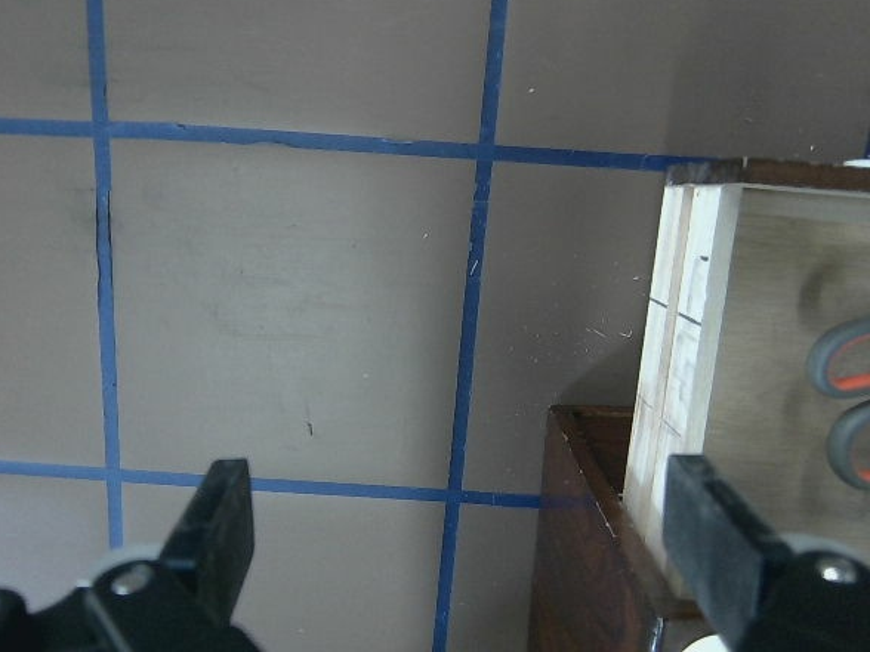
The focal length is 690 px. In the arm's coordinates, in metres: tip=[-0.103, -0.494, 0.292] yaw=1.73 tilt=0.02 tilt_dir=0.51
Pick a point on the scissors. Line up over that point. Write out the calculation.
Scissors: pixel (838, 340)
Spot straight below the gripper: (433, 252)
Offset right in the picture: about 0.191 m
Offset up in the picture: about -0.025 m
Picture right, in the arm's axes = (cos(yaw), sin(yaw)) = (cos(1.73), sin(1.73)) = (-0.159, 0.987)
Picture up, in the arm's axes = (-sin(yaw), cos(yaw)) = (-0.987, -0.159)
Move = offset right * picture right + offset up * picture up = 0.191 * (-0.159, 0.987) + (-0.025) * (-0.987, -0.159) = (-0.006, 0.192) m
Goal = tip + move = (-0.103, -0.494) + (-0.006, 0.192) = (-0.109, -0.302) m
Length of the move = sqrt((-0.006)^2 + 0.192^2) = 0.192 m
Lined up already (within 0.02 m)? 0.192 >= 0.02, so no
